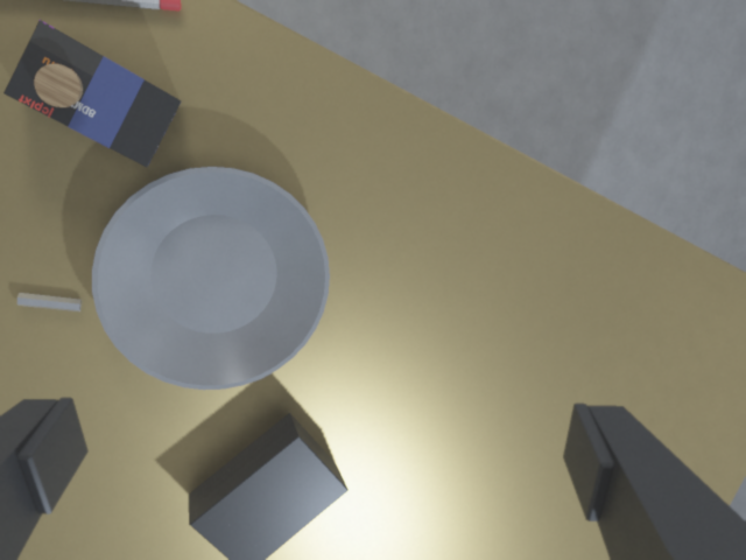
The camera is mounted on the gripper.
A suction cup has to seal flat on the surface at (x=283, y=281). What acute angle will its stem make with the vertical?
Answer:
about 29 degrees
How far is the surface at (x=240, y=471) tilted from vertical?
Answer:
about 0 degrees
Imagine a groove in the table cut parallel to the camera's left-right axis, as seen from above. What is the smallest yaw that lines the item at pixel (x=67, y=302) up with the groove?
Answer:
about 13 degrees
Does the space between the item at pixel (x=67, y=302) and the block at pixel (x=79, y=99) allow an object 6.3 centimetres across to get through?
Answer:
yes
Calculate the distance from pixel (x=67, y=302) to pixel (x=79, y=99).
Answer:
about 12.5 centimetres
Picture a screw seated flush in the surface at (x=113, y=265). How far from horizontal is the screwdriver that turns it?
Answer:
about 51 degrees
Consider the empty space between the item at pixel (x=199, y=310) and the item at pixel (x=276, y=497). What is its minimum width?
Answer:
about 4.5 centimetres
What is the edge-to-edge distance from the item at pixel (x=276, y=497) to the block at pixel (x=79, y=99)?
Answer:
about 19.7 centimetres
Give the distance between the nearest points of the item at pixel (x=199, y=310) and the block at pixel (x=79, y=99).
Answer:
about 0.9 centimetres
